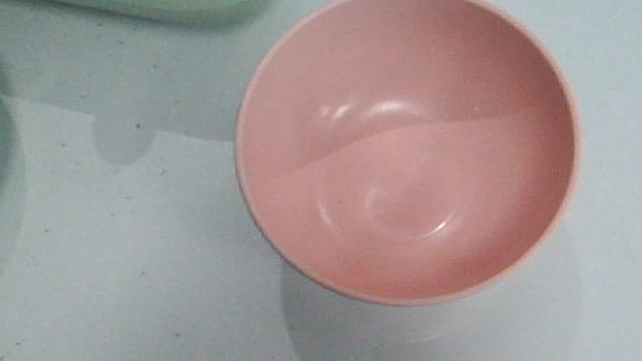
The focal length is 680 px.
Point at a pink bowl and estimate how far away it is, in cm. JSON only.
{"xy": [406, 140], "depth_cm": 31.8}
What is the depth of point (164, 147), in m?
0.34
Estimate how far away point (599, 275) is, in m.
0.31
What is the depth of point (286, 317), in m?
0.31
